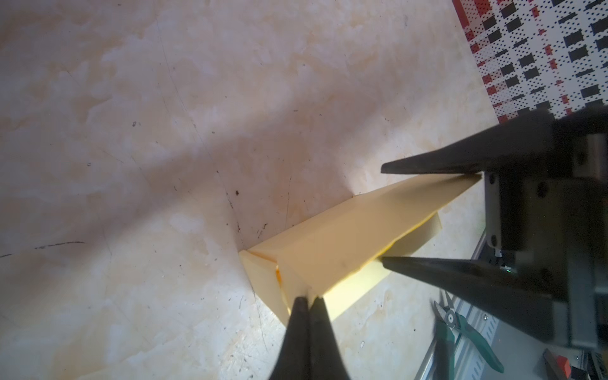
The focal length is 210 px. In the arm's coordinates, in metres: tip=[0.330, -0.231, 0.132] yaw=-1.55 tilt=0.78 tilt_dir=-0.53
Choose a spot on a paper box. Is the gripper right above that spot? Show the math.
Paper box: at (283, 279)
Where the gripper would land: (280, 292)
Error right in the image ≈ 0.002 m
Error up in the image ≈ 0.006 m
Image right, in the arm's axes = (cos(yaw), sin(yaw)) = (cos(-1.55), sin(-1.55)) = (0.021, -1.000)
Image up, in the arm's axes = (-sin(yaw), cos(yaw)) = (1.000, 0.021)
Move = error right × image right + error up × image up = 0.002 × (0.021, -1.000) + 0.006 × (1.000, 0.021) = (0.006, -0.002) m
Goal = tip + move = (0.330, -0.231) + (0.006, -0.002) = (0.336, -0.233) m
Length of the move = √(0.006² + (-0.002)²) = 0.006 m
Lined up (within 0.02 m)? 0.006 < 0.02, so yes
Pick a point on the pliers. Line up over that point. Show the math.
Pliers: at (454, 322)
Where the gripper would land: (280, 292)
Error right in the image ≈ 0.314 m
Error up in the image ≈ -0.099 m
Image right, in the arm's axes = (cos(yaw), sin(yaw)) = (cos(-1.55), sin(-1.55)) = (0.021, -1.000)
Image up, in the arm's axes = (-sin(yaw), cos(yaw)) = (1.000, 0.021)
Move = error right × image right + error up × image up = 0.314 × (0.021, -1.000) + (-0.099) × (1.000, 0.021) = (-0.092, -0.316) m
Goal = tip + move = (0.330, -0.231) + (-0.092, -0.316) = (0.238, -0.547) m
Length of the move = √((-0.092)² + (-0.316)²) = 0.329 m
Lined up already (within 0.02 m)? 0.329 ≥ 0.02, so no
